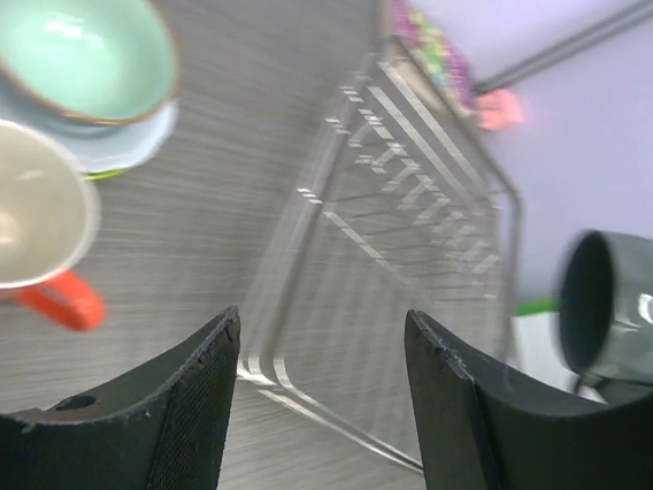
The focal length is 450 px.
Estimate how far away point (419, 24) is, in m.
0.712
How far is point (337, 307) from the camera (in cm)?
48.9
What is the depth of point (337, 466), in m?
0.443
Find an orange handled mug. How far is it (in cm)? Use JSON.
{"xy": [32, 206], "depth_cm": 27.4}
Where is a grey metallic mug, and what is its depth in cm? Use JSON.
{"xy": [630, 314], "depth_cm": 24.7}
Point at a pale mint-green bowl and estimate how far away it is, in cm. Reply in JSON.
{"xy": [89, 47], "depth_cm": 33.6}
